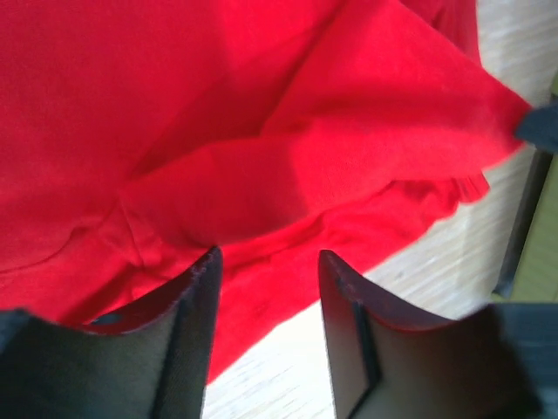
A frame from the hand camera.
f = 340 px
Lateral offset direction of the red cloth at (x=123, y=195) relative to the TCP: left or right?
left
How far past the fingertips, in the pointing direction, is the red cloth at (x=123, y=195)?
16 millimetres
